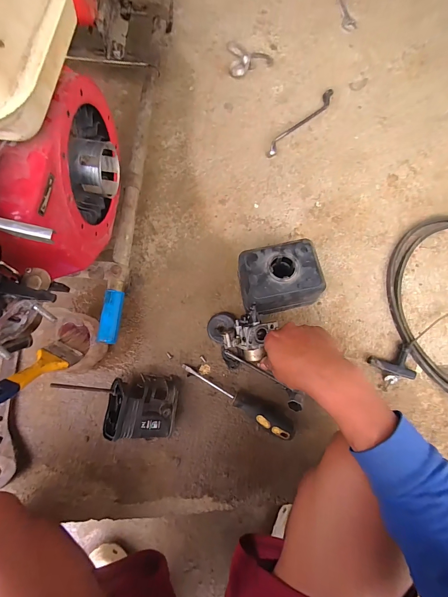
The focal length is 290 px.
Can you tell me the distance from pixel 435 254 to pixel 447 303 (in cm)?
9.6

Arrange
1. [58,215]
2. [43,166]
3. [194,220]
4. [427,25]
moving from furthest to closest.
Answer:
1. [427,25]
2. [194,220]
3. [58,215]
4. [43,166]

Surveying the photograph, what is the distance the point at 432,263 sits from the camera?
0.557m

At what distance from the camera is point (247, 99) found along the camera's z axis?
0.626m

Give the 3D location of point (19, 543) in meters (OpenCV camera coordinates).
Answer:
(-0.232, 0.279, 0.330)

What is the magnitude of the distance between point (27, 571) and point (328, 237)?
640mm

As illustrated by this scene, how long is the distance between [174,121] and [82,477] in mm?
671

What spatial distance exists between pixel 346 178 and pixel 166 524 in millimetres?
830

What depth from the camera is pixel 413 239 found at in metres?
0.554

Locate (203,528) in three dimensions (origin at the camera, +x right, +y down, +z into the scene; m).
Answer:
(-0.045, 0.505, 0.635)

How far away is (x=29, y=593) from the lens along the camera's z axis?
0.318m

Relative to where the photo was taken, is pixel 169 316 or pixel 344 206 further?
pixel 344 206

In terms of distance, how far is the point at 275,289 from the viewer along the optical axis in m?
0.440

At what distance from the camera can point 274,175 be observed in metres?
0.580

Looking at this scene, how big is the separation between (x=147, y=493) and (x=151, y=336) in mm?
241

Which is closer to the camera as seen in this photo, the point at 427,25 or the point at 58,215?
the point at 58,215

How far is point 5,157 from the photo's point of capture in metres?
0.248

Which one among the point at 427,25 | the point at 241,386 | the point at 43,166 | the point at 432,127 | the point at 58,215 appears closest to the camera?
the point at 43,166

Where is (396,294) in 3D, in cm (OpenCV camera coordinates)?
(31.3, -0.7, 52.7)

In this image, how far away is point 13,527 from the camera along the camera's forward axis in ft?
1.088

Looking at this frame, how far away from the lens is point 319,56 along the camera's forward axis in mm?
654

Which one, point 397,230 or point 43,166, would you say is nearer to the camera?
point 43,166

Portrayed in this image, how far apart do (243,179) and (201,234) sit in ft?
0.465
